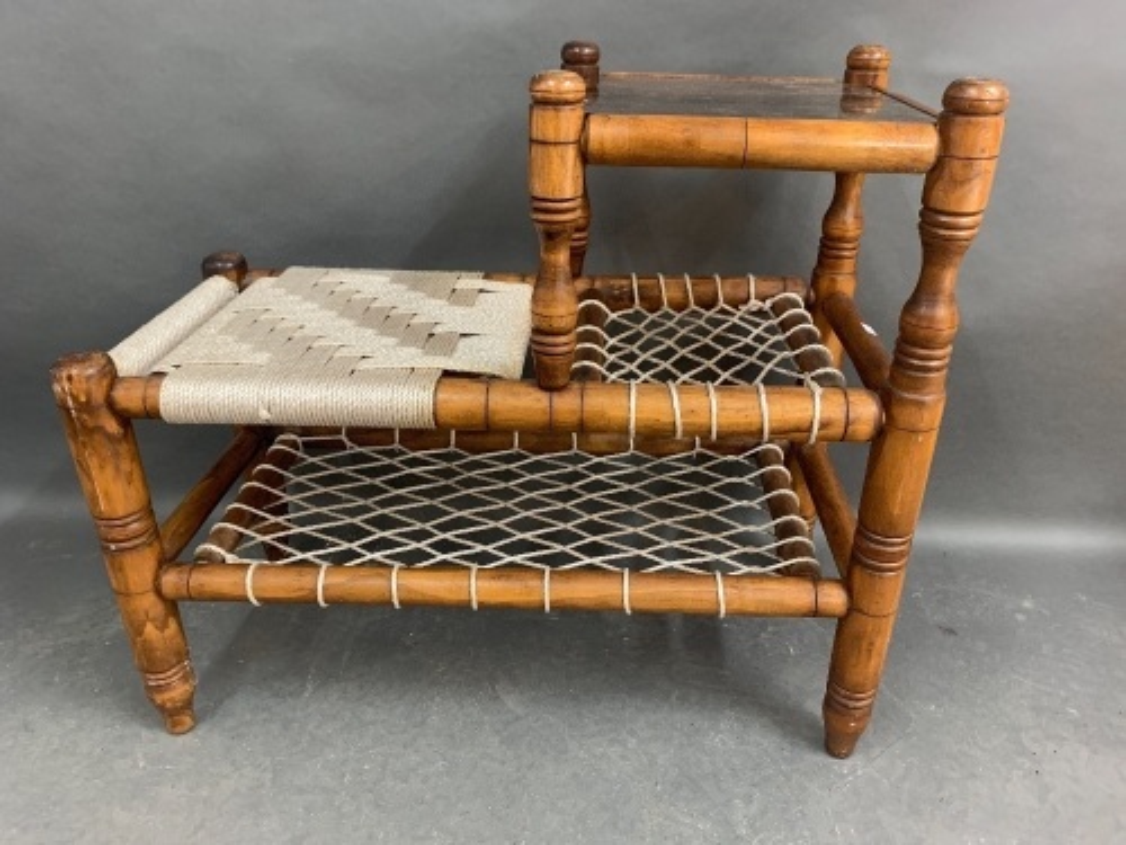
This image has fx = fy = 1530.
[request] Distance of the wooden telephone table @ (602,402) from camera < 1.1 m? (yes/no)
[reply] no
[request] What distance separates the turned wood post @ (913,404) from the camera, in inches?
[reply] About 58.7 in from the camera.
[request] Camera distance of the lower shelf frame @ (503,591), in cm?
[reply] 159.6 cm or so.
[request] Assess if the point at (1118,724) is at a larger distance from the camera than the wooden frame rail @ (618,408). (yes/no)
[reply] yes
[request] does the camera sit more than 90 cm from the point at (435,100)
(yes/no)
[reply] yes
